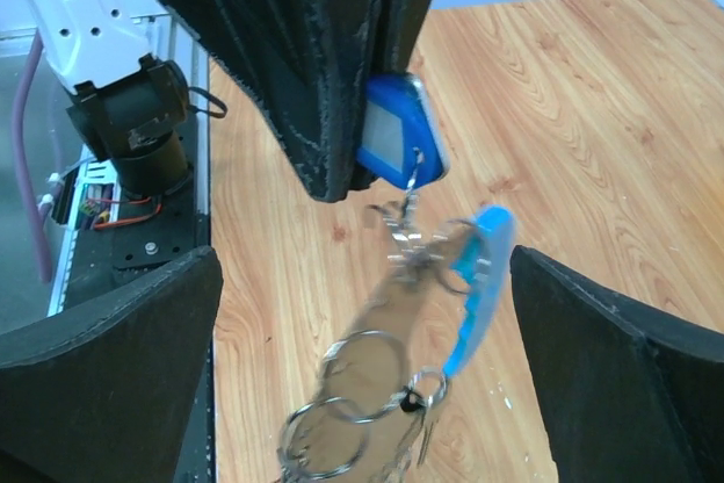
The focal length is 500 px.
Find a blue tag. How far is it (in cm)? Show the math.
Position in the image: (400, 141)
Endpoints: (375, 75), (409, 180)
Size in pixels = sqrt((409 - 375)^2 + (180 - 75)^2) = 110 px
True size ≈ 2.2 cm
Distance = focal length * true size / size in pixels = 500 * 2.2 / 110 = 10.0 cm
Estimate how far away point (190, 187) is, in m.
0.480
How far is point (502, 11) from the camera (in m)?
0.691
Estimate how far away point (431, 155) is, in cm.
9.4
